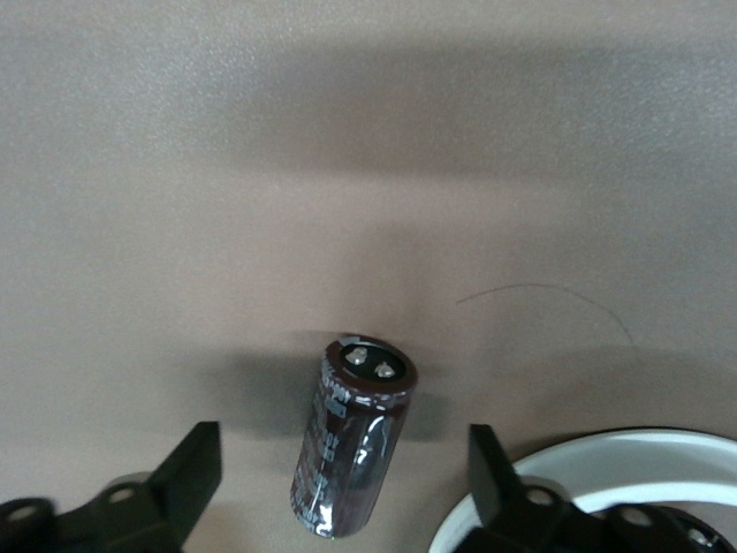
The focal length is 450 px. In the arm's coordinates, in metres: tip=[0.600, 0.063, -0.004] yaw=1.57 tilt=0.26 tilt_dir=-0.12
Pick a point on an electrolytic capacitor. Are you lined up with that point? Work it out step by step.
Electrolytic capacitor: at (358, 445)
Where the gripper would land: (344, 450)
Error right in the image ≈ 0.008 m
Error up in the image ≈ 0.024 m
Image right, in the arm's axes = (cos(yaw), sin(yaw)) = (cos(1.57), sin(1.57)) = (0.001, 1.000)
Image up, in the arm's axes = (-sin(yaw), cos(yaw)) = (-1.000, 0.001)
Move = error right * image right + error up * image up = 0.008 * (0.001, 1.000) + 0.024 * (-1.000, 0.001) = (-0.024, 0.008) m
Target = tip + move = (0.600, 0.063) + (-0.024, 0.008) = (0.576, 0.071) m
Length of the move = sqrt((-0.024)^2 + 0.008^2) = 0.025 m
Lined up (within 0.02 m)? 0.025 >= 0.02, so no
